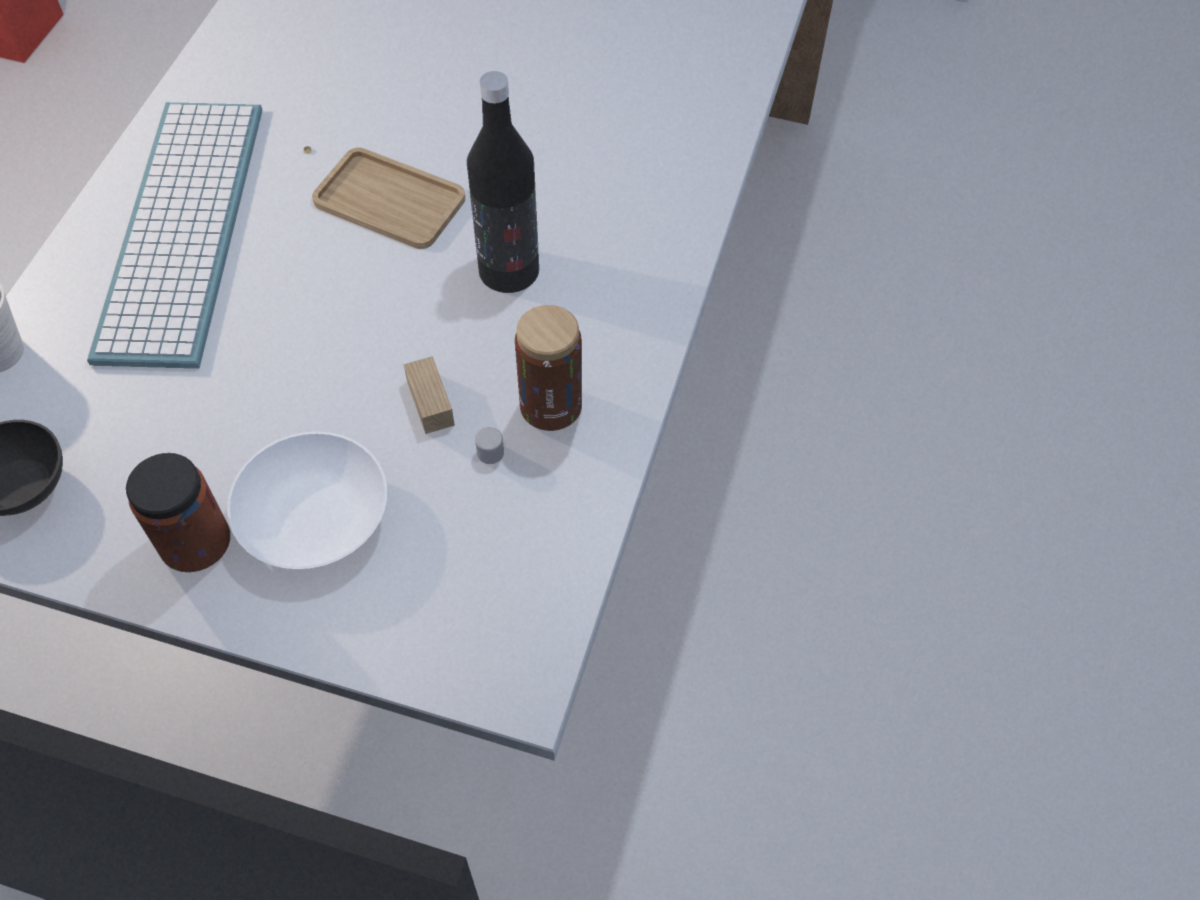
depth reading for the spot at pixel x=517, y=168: 1.38 metres
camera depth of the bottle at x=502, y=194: 1.40 metres
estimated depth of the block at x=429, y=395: 1.42 metres
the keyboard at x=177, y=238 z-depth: 1.56 metres
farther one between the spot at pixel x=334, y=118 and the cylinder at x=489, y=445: the spot at pixel x=334, y=118
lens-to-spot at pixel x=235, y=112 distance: 1.68 metres
